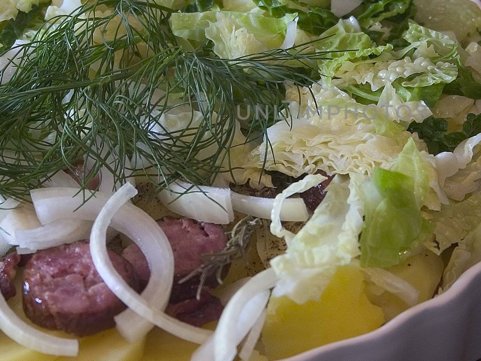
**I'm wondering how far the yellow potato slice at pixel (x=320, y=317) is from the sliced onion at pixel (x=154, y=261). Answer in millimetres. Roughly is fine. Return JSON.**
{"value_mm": 58}

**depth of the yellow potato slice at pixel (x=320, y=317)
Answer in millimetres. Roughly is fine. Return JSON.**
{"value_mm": 379}

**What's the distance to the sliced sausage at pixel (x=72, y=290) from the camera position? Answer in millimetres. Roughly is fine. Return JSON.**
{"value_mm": 382}

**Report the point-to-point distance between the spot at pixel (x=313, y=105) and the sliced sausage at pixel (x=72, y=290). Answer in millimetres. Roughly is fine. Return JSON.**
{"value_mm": 111}

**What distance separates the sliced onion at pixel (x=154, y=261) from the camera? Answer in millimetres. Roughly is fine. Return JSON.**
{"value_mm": 392}

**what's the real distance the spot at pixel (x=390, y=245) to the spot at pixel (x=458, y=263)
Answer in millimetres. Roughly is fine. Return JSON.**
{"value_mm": 26}

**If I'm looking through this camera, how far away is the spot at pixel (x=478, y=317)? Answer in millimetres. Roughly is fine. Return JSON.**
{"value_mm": 403}

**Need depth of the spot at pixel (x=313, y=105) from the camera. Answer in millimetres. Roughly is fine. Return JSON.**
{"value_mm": 440}

